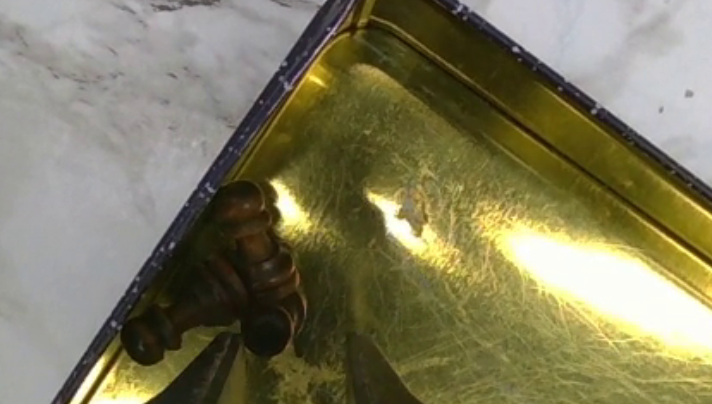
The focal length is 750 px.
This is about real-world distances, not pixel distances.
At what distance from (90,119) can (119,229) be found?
0.028 m

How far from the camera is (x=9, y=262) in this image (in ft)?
0.597

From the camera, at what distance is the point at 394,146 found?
0.182m

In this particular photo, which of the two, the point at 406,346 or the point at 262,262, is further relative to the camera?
the point at 406,346

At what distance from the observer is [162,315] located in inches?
6.15

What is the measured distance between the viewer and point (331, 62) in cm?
18.0

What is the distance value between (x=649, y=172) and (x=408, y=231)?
2.35 inches

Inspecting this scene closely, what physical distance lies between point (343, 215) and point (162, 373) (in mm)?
59

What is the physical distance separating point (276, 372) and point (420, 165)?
62mm

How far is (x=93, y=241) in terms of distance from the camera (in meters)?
0.183

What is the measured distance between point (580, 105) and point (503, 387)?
0.277ft

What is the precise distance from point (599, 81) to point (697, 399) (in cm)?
8.5

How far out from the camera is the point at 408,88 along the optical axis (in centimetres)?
18.2

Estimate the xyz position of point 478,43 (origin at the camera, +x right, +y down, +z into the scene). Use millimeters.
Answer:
(23, -29, 141)

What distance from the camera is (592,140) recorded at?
148 millimetres

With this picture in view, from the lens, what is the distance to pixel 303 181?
181 millimetres

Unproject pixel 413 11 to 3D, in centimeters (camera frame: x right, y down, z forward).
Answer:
(1.1, -3.8, 15.3)

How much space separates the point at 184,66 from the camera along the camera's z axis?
0.182m

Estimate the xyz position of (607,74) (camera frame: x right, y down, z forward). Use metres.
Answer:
(0.062, -0.031, 0.188)
